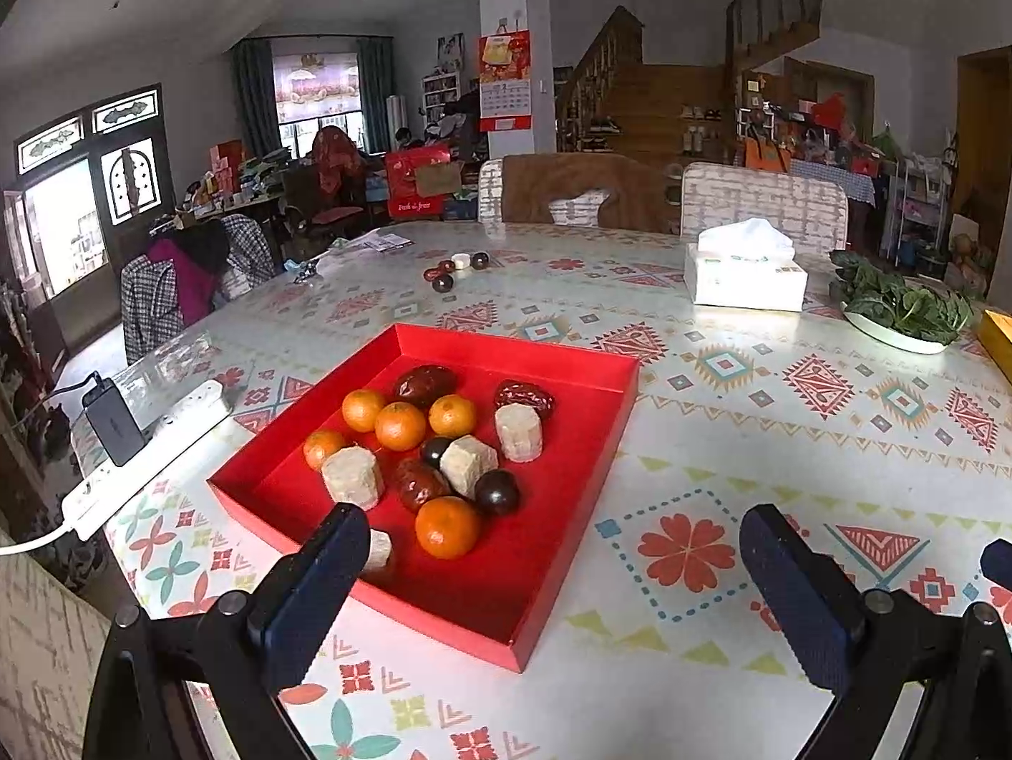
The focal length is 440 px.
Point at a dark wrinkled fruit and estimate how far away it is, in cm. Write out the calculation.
Pixel: (495, 491)
Opposite edges: (474, 492), (519, 492)
Size in the image = 519 - 474 = 45 px
True size ~ 2.6 cm
Depth = focal length * true size / size in the image = 440 * 2.6 / 45 = 25.4 cm
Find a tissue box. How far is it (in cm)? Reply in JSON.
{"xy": [714, 277], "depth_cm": 46.7}
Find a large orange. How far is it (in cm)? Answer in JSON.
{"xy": [448, 526], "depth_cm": 21.2}
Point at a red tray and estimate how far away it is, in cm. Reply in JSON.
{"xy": [487, 604], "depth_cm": 20.0}
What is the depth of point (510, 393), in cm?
31.8
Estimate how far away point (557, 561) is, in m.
0.192
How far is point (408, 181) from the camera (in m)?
2.619
